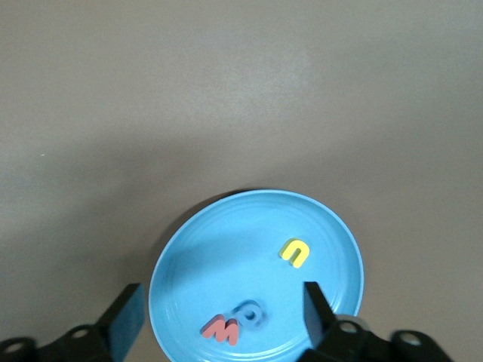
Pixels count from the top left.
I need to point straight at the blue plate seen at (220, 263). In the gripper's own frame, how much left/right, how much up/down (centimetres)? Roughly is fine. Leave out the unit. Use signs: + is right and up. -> [-1, -3]
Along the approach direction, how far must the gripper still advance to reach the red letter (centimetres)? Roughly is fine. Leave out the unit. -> 10
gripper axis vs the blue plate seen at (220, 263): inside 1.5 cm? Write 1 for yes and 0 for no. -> 0
